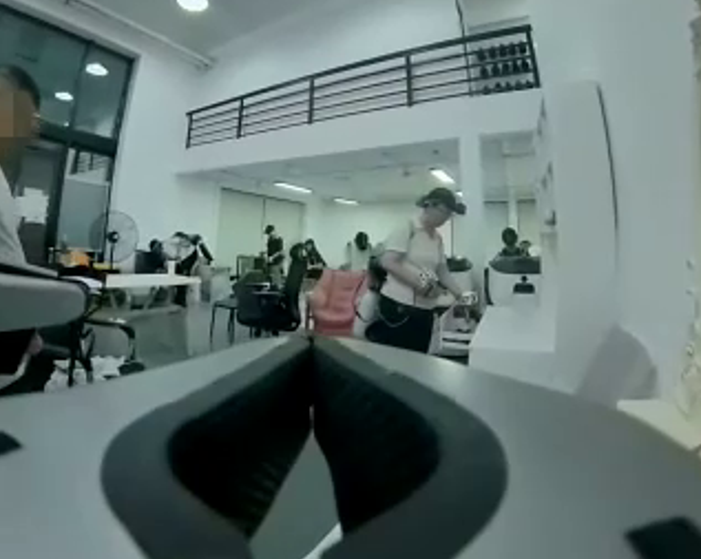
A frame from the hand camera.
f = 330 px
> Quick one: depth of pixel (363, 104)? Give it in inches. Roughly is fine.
156 inches
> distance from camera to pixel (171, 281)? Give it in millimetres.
2948 millimetres
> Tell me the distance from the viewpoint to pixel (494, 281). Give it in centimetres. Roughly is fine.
275 centimetres
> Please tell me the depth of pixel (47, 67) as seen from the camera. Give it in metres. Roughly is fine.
3.20 metres
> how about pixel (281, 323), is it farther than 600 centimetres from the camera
no
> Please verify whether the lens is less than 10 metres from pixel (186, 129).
yes
